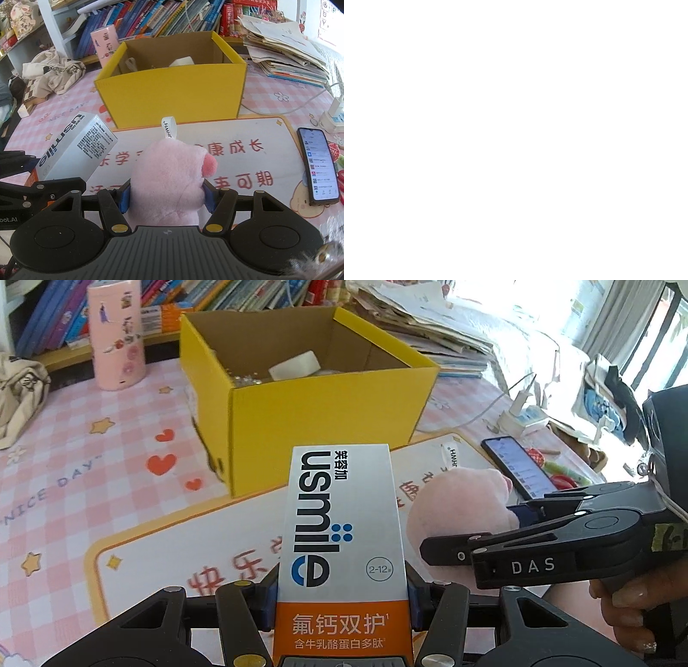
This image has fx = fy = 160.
The pink plush pig toy at <170, 183> appears at a camera distance of 0.109 metres.
From where the picture was taken, the pink checked table mat at <269, 86> is about 0.346 metres away.
distance from the pink plush pig toy at <170, 183> to the open yellow cardboard box at <172, 97> is roughly 0.169 metres
Of the two, the surface at <232, 142> and the surface at <245, 194>, the farther is the surface at <232, 142>.
